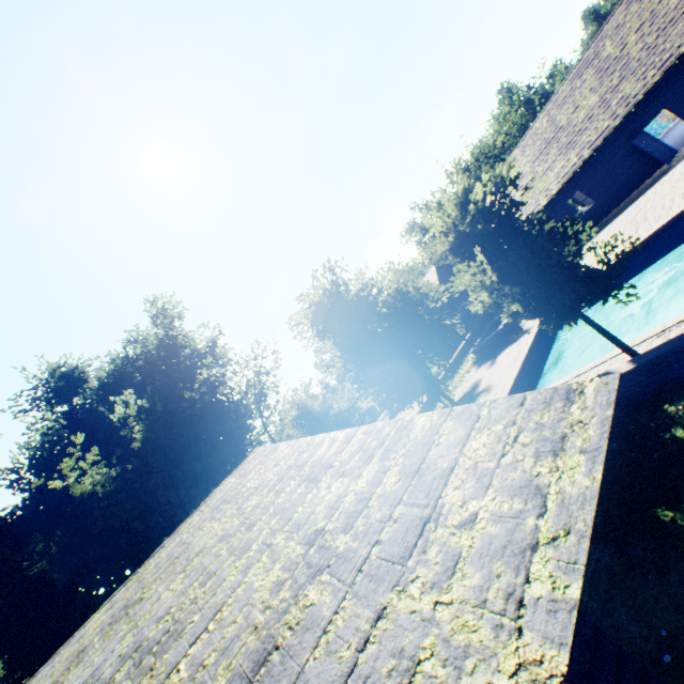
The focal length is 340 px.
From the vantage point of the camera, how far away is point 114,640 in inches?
173

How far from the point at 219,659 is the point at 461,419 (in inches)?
106

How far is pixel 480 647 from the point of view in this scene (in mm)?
1474

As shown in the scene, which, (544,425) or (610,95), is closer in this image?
(544,425)

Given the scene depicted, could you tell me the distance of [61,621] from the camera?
27281 mm

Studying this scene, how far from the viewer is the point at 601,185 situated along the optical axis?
21.4m

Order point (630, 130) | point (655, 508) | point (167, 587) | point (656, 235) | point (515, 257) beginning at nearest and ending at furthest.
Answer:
point (167, 587), point (655, 508), point (515, 257), point (656, 235), point (630, 130)

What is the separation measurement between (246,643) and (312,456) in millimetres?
2537

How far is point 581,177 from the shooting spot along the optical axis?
21.7 meters

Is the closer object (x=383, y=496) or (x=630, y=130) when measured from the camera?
(x=383, y=496)

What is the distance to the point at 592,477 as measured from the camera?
176 centimetres

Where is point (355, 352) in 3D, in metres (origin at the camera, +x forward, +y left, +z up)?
(12.55, -0.49, -0.37)

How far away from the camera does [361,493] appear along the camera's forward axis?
3209 millimetres

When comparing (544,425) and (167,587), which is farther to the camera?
(167,587)

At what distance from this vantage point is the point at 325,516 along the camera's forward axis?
3.31m

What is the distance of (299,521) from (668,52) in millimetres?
27091

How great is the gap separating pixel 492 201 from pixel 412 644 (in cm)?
899

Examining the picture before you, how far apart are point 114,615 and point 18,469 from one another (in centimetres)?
4953

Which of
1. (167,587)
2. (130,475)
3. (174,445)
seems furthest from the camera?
(174,445)

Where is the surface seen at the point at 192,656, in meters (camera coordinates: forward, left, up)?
(2.89, 1.26, -2.66)

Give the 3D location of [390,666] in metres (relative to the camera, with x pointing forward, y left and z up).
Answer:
(1.67, -0.24, -1.59)

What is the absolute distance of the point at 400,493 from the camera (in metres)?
2.79

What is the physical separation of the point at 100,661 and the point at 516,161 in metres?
33.3
